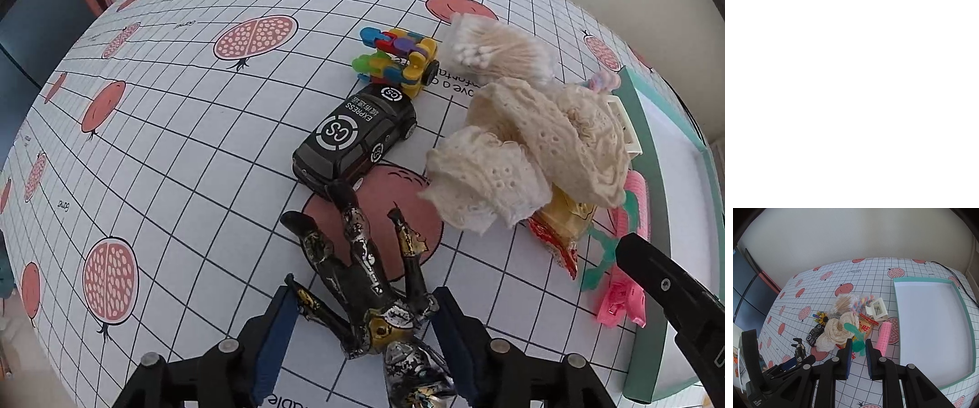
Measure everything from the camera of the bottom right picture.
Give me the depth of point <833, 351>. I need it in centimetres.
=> around 22.9 centimetres
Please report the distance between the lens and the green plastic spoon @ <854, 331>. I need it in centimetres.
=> around 12.6 centimetres
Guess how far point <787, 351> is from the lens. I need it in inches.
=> around 10.9 inches
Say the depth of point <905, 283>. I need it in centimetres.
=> around 25.1 centimetres
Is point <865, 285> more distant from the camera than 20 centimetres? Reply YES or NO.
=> YES
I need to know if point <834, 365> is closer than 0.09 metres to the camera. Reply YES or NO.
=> YES
